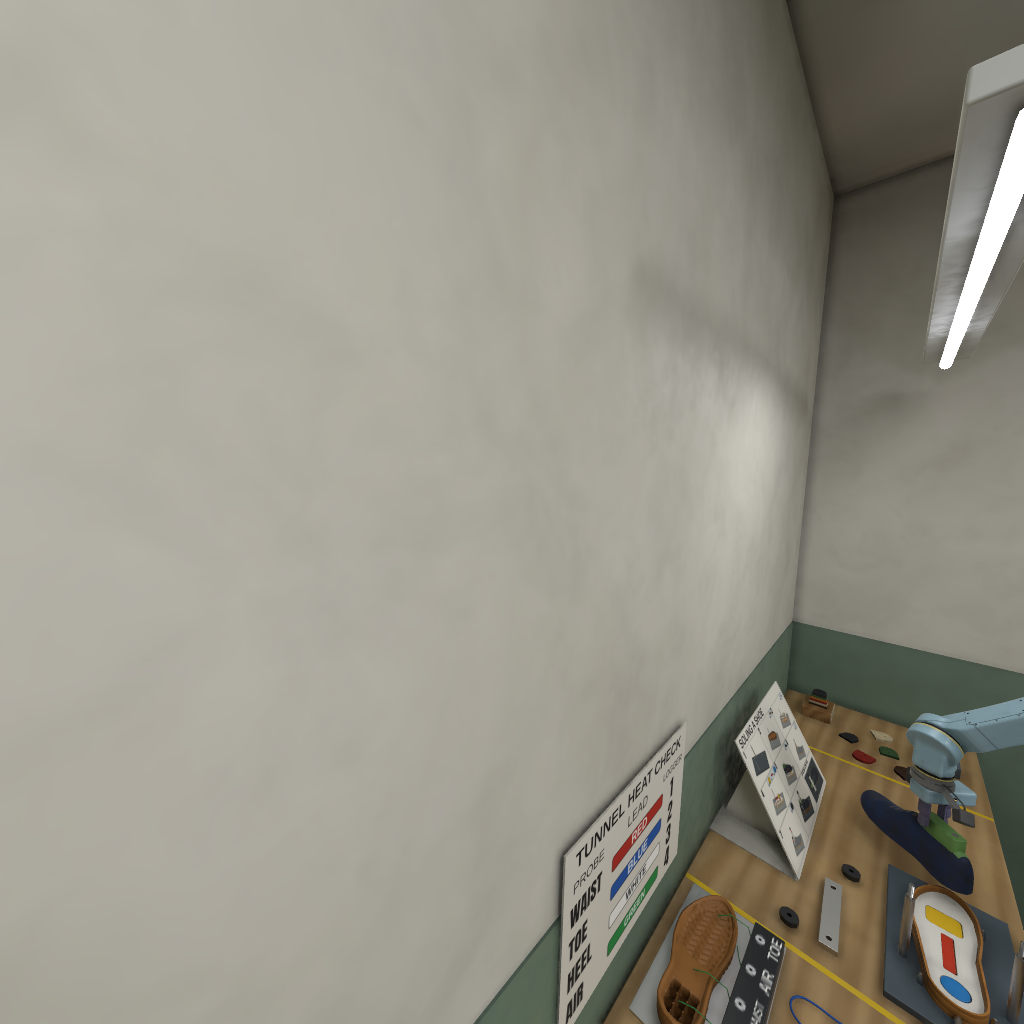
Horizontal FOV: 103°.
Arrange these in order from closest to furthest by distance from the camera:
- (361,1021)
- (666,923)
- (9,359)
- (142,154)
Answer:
(9,359), (142,154), (361,1021), (666,923)

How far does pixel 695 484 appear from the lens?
0.786 metres

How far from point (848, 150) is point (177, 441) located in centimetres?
207.6

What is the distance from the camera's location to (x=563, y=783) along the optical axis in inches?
21.22

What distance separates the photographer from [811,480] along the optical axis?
166.5 centimetres

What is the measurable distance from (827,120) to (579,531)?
1666 millimetres

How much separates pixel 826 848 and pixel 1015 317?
66.40 inches

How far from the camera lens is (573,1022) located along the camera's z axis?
1.959 ft

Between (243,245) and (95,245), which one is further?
(243,245)

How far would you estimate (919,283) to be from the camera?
1.420 m

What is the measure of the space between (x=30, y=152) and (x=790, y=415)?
5.399 ft

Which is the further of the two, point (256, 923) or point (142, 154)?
point (256, 923)

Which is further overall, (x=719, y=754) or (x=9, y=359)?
(x=719, y=754)

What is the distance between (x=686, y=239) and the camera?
2.171ft

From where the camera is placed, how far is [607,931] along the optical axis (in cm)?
65.4

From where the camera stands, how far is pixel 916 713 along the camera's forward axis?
148.3 cm

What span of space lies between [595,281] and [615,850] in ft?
2.761

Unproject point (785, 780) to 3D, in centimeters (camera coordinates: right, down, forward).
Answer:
(72.1, 70.8, 106.4)

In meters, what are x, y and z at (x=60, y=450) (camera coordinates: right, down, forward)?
(-0.215, -0.029, 0.193)

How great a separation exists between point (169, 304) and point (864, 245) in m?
2.176

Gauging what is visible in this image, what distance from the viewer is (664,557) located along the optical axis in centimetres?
71.1

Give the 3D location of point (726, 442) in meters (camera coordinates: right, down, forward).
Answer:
(0.478, -0.155, 0.898)

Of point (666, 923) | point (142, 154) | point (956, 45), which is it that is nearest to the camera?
point (142, 154)
